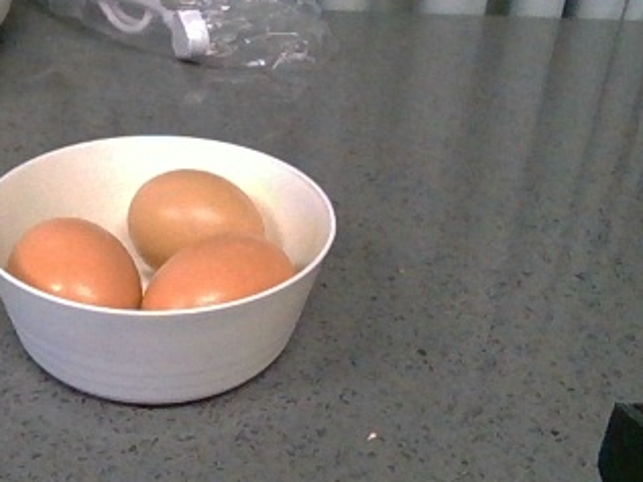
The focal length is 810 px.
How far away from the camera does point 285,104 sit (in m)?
0.490

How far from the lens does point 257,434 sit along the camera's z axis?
0.805 ft

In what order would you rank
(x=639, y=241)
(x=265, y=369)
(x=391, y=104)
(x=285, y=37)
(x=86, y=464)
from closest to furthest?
(x=86, y=464) < (x=265, y=369) < (x=639, y=241) < (x=391, y=104) < (x=285, y=37)

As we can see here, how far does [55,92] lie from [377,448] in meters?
0.329

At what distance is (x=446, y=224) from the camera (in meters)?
0.375

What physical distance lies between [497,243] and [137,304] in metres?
0.175

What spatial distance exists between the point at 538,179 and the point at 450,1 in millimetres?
328

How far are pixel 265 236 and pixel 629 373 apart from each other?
132 millimetres

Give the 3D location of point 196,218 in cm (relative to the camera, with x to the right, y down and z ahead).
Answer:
(-4.4, -0.8, 28.1)

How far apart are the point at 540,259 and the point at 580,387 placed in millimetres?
83

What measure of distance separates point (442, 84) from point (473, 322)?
0.269 meters

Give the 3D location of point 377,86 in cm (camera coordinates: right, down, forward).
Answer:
(3.4, -9.9, 53.1)

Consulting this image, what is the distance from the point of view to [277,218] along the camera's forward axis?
300 millimetres

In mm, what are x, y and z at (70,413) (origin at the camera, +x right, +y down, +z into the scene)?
(-78, 54, 242)

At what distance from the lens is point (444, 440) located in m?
0.253

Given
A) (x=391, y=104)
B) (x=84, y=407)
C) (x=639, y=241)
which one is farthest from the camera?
(x=391, y=104)

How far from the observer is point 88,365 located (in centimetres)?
23.2

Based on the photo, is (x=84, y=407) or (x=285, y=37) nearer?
(x=84, y=407)

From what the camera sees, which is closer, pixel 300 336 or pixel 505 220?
pixel 300 336

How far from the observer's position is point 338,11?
2.261ft

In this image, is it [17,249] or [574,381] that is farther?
[574,381]

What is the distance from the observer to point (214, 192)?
0.290m

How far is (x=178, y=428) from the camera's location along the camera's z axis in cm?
24.3
